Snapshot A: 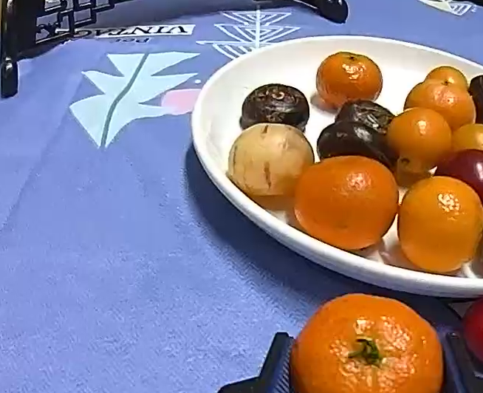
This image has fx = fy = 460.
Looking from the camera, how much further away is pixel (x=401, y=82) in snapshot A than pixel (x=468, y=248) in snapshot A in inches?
Estimated 6.5 in.

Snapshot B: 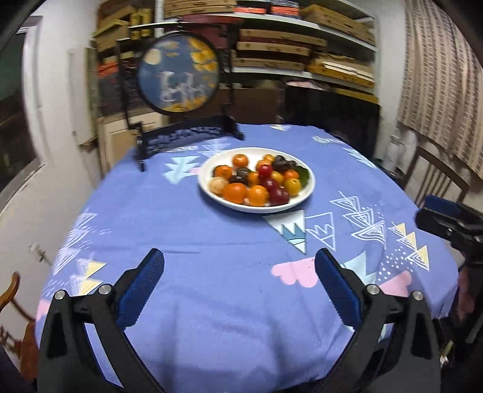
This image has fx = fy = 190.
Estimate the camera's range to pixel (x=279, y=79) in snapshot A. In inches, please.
Maybe 12.4 in.

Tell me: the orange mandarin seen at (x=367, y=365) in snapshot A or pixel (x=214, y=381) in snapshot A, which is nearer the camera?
The orange mandarin seen at (x=367, y=365) in snapshot A is closer.

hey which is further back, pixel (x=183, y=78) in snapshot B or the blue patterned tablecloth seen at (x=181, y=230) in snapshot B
Pixel (x=183, y=78) in snapshot B is further.

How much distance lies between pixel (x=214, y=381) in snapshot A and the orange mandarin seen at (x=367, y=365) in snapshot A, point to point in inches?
Close to 3.2 in.

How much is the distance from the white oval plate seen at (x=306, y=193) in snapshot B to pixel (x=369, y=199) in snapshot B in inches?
They're about 7.7 in apart.

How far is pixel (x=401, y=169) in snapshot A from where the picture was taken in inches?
8.9 in, roughly.

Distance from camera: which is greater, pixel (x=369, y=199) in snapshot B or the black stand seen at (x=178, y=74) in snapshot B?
The black stand seen at (x=178, y=74) in snapshot B is farther.

